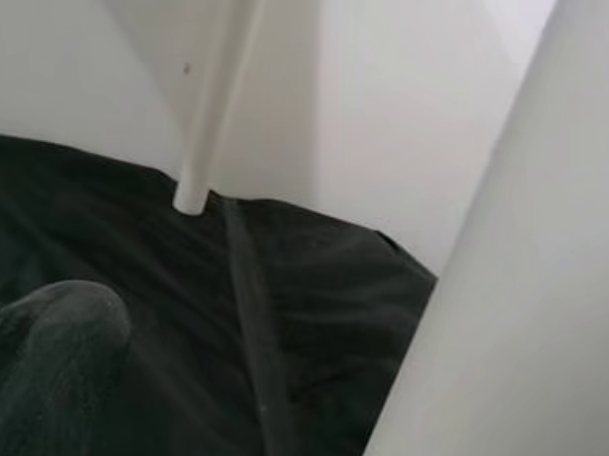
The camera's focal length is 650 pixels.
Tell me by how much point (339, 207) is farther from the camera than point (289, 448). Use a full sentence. The distance from the camera to point (339, 207) exceeds that to point (289, 448) by 36.1 centimetres.
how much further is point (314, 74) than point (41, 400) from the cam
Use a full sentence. The depth gap between point (41, 400) and the farther point (314, 74) is 52.0 centimetres.
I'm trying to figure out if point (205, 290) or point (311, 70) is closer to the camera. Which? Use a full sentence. Measured from the camera, the closer of point (205, 290) and point (311, 70) is point (205, 290).
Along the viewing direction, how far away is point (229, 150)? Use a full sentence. The range from the camera to point (229, 150) is 59.6 centimetres.
